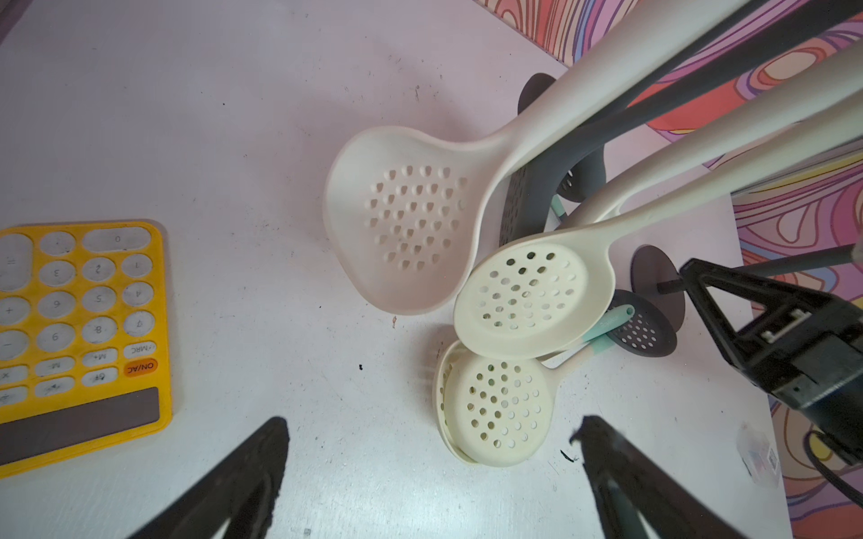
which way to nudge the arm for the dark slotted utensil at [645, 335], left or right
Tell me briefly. It's right for the dark slotted utensil at [645, 335].
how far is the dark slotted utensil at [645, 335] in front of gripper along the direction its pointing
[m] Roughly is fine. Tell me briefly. Still 0.26 m.
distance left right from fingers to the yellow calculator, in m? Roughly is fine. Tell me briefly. About 0.22 m to the left.
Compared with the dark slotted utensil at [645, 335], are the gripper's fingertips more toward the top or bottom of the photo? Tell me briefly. The gripper's fingertips are nearer the bottom of the photo than the dark slotted utensil at [645, 335].
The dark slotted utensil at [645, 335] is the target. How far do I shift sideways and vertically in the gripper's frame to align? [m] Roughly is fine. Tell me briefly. Shift 0.29 m to the right and 0.18 m down.
